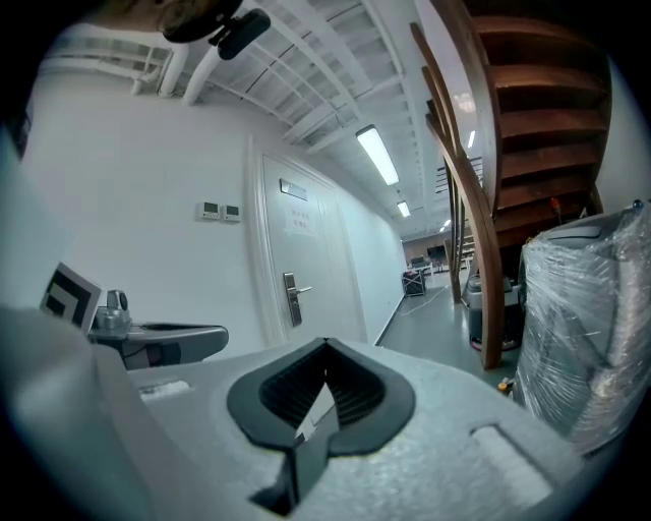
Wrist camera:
* **the handle near [293, 296] depth estimate:** 0.9 m
* **real distance the point at [321, 182] to the handle near [293, 296]:** 1.2 m
* **dist the point at [240, 138] to the point at [267, 153]:** 0.2 m
* **the point at [267, 153] observed depth:** 0.9 m
* **farther target (the point at [240, 138], the point at [321, 182]):** the point at [321, 182]
* **depth reading for the point at [377, 219]:** 3.0 m
* **the point at [428, 257] depth estimate:** 3.7 m
* **viewer distance to the point at [441, 250]:** 3.5 m
